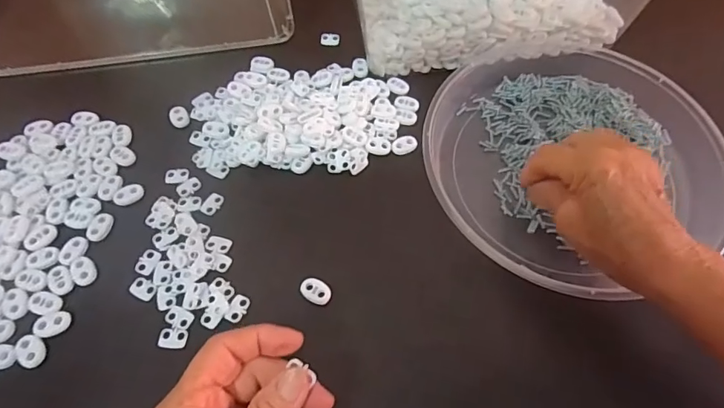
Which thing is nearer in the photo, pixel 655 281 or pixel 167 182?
pixel 655 281

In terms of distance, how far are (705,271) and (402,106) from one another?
0.853 ft

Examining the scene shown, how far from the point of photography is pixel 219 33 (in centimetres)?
57.0

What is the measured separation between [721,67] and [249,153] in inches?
19.33

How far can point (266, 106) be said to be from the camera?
40.9 cm

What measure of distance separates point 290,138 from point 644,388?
1.075 ft

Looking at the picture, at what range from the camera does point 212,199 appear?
385 mm

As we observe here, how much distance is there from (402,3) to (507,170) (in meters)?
0.183

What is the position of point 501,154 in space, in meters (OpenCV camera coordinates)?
(0.122, -0.043, 0.396)

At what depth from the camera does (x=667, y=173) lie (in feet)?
1.242

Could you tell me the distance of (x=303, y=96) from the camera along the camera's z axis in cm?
41.9

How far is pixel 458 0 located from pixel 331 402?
0.341 m

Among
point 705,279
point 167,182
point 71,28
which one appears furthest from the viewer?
point 71,28

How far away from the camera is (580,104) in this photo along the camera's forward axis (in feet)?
1.361

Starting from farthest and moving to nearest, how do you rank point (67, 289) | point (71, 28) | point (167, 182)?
1. point (71, 28)
2. point (167, 182)
3. point (67, 289)

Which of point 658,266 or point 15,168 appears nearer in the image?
point 658,266

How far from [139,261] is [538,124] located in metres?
0.346

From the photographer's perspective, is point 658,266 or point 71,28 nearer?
point 658,266

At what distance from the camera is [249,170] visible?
399 millimetres

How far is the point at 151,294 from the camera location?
0.349 meters

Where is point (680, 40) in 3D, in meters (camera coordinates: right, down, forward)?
(0.367, -0.188, 0.504)

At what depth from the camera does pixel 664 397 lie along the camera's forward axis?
1.063 ft

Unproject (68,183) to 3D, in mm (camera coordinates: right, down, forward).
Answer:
(-236, -18, 390)
